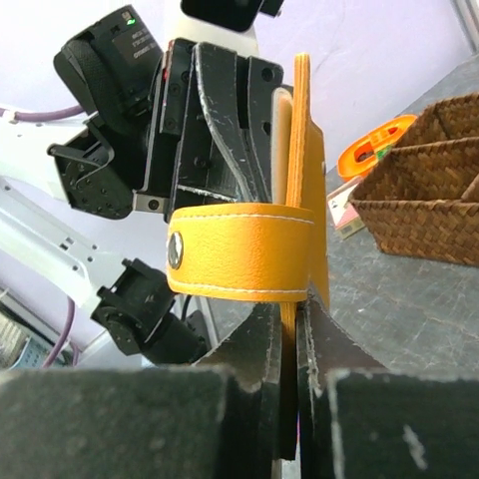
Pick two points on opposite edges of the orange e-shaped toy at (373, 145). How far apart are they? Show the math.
Physical span ≈ 14.8 cm
Endpoints: (339, 175), (411, 115)
Span in the image = sqrt((411 - 339)^2 + (175 - 115)^2) = 94 px
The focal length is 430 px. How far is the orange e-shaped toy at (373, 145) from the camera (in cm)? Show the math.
Distance = focal length * physical span / span in the image = 430 * 14.8 / 94 = 67.7 cm
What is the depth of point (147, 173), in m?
0.240
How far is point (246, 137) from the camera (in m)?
0.217
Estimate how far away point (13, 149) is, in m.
0.356
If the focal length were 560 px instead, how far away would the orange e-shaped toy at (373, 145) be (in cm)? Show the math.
Distance = focal length * physical span / span in the image = 560 * 14.8 / 94 = 88.2 cm
